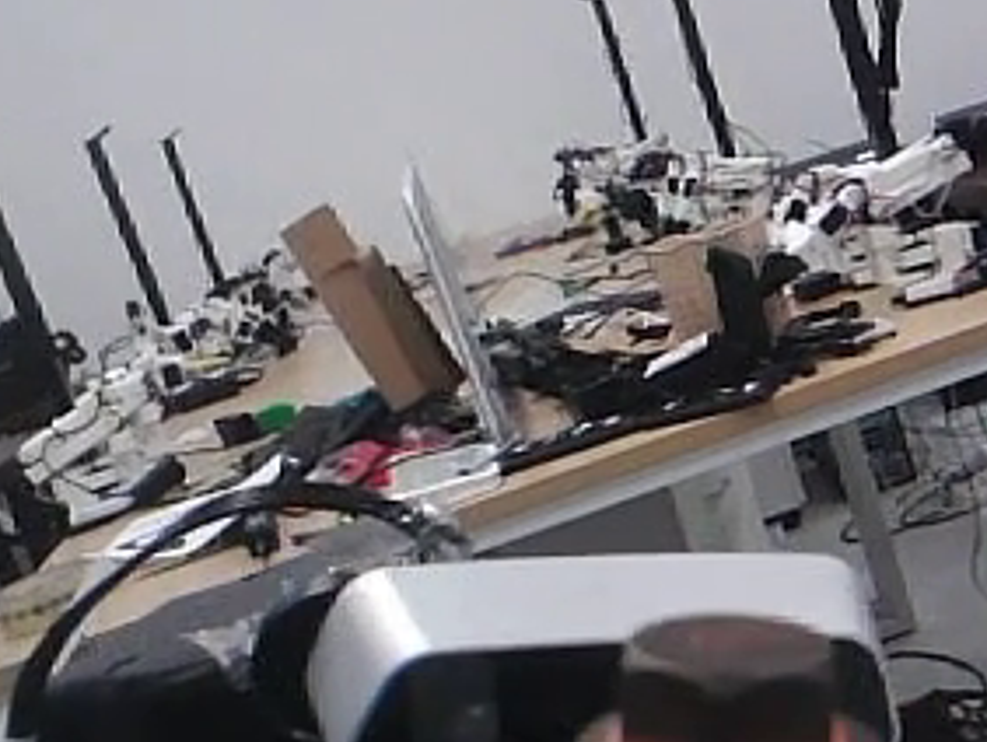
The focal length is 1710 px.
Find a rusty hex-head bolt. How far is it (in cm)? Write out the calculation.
Pixel: (722, 691)
Edges: (621, 696), (834, 696)
Apparent size = 834 - 621 = 213 px
Real size ~ 1.4 cm
Depth = focal length * real size / apparent size = 1710 * 1.4 / 213 = 11.2 cm
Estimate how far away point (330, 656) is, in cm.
22.4
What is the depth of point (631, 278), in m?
2.885
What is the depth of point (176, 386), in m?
2.804
